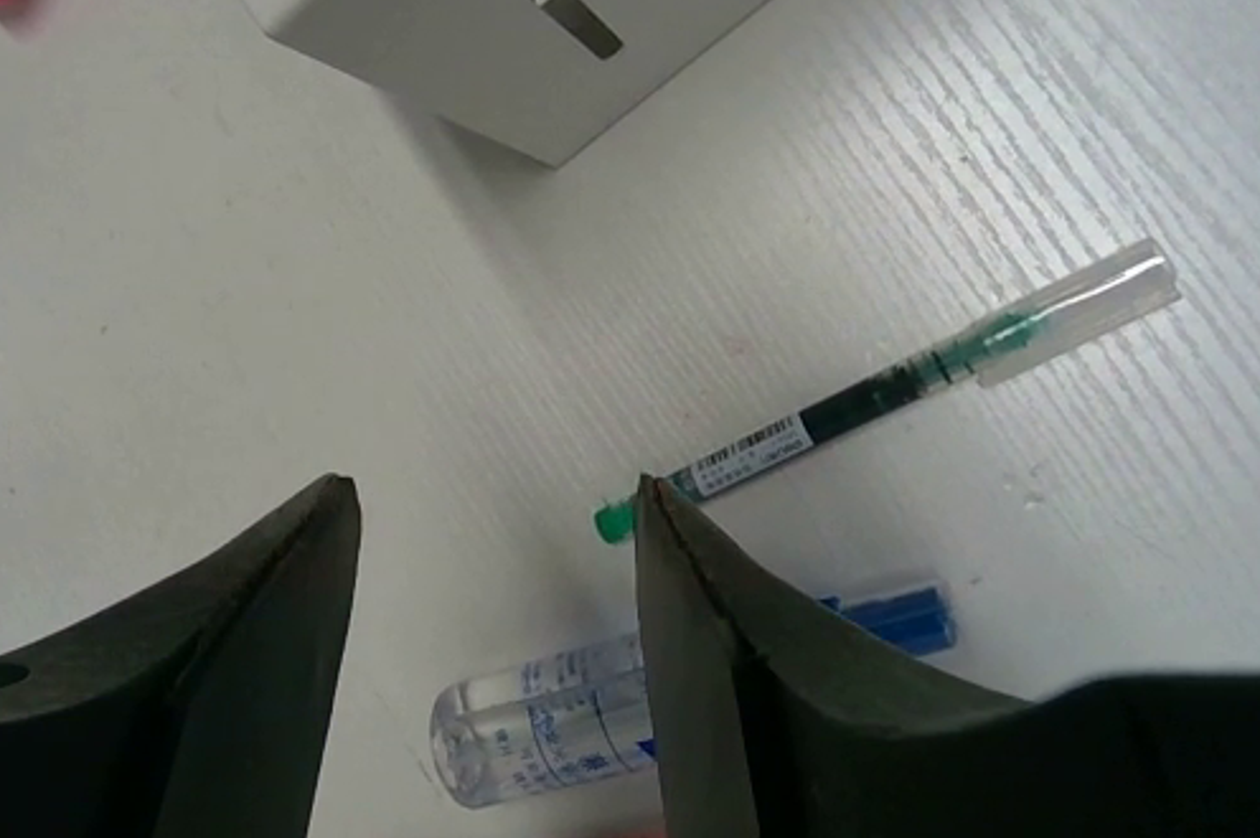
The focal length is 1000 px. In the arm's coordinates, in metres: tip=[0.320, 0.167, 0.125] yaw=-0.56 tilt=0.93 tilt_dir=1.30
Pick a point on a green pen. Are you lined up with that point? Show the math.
Green pen: pixel (1131, 285)
Where the gripper would land if it went straight down: (669, 452)
Offset right in the picture ≈ 0.104 m
Offset up in the picture ≈ 0.040 m
Picture right, in the arm's axes = (cos(yaw), sin(yaw)) = (cos(-0.56), sin(-0.56)) = (0.847, -0.531)
Picture up, in the arm's axes = (-sin(yaw), cos(yaw)) = (0.531, 0.847)
Move = offset right · picture right + offset up · picture up = 0.104 · (0.847, -0.531) + 0.040 · (0.531, 0.847) = (0.109, -0.021) m
Target = tip + move = (0.320, 0.167) + (0.109, -0.021) = (0.429, 0.146) m
Length of the move = √(0.109² + (-0.021)²) = 0.111 m
Lined up (within 0.02 m)? 0.111 ≥ 0.02, so no
